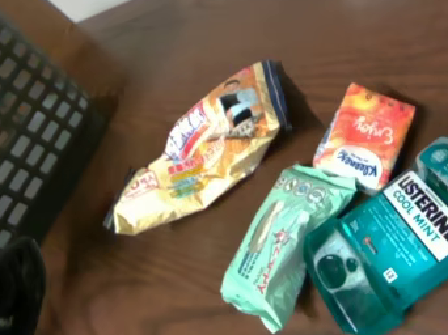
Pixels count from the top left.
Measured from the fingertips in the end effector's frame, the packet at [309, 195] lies 4 cm to the right, 11 cm down and 18 cm forward.
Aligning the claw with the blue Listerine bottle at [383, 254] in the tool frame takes 8 cm to the right and 11 cm down.
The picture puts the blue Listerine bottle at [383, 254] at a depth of 25 cm.
